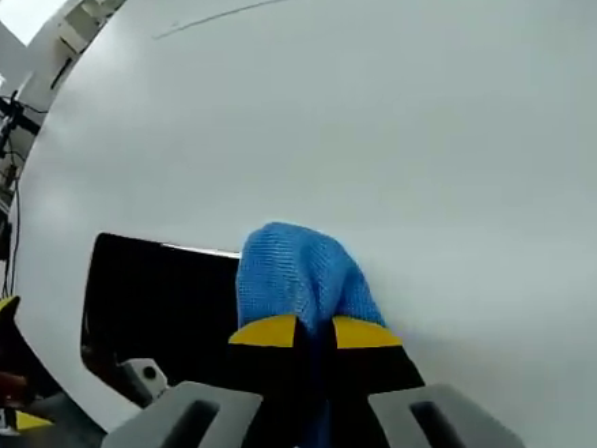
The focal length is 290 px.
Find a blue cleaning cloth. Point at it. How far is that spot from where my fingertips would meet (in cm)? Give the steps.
Where the fingertips would meet: pixel (320, 304), depth ≈ 12.8 cm
Blue cleaning cloth: pixel (297, 271), depth ≈ 10.5 cm
Ahead = object depth - fingertip depth = 10.5 - 12.8 = -2.3 cm
Right of the fingertips ≈ -1.1 cm
Down from the fingertips ≈ -2.4 cm
Total distance = √(ahead² + right² + down²) = √((-2.3)² + (-1.1)² + (-2.4)²) = 3.5 cm
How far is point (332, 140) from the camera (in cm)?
21.0
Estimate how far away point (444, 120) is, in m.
0.191
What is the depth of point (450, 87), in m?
0.200
